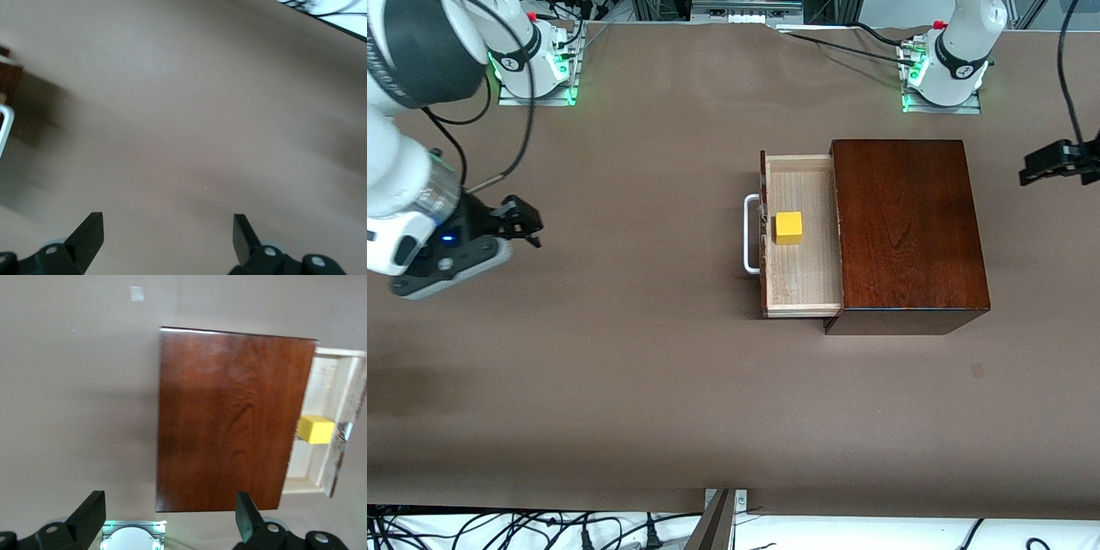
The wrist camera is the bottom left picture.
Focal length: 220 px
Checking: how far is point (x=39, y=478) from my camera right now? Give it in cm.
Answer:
61.7 cm.
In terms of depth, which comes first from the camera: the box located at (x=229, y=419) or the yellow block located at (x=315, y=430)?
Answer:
The box.
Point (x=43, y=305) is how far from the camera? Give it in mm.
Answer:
486 mm.
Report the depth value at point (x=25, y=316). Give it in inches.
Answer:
19.2 in.
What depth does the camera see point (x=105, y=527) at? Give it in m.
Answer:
0.694 m.
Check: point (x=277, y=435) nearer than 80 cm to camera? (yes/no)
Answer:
Yes.
